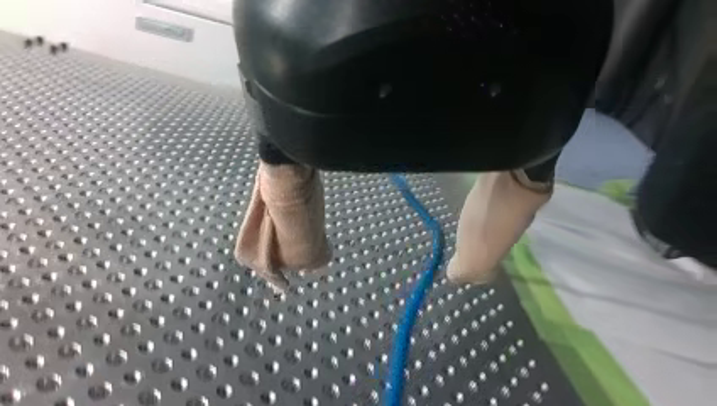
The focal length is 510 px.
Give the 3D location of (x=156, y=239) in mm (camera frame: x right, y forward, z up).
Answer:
(-134, 332, -13)

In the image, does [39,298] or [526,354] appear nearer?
[39,298]

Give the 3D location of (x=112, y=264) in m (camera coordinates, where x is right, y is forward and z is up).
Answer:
(-0.143, 0.292, -0.026)

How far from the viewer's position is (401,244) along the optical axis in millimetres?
424

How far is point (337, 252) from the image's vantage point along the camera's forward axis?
0.38m

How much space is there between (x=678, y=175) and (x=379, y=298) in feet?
1.87

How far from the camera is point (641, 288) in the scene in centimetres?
50.2

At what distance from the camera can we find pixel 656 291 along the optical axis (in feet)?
1.66

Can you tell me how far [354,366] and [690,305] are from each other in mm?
388

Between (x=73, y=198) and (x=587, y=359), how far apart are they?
0.36 m

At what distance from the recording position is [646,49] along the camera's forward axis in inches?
44.87

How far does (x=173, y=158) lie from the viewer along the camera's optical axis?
0.45m

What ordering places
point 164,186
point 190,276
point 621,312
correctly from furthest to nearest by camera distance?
point 621,312
point 164,186
point 190,276

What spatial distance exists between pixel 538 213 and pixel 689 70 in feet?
2.28

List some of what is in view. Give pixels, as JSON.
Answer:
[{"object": "blue cable", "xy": [415, 305]}]

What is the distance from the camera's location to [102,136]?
451 millimetres

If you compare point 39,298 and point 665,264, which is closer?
point 39,298

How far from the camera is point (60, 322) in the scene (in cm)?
24.2
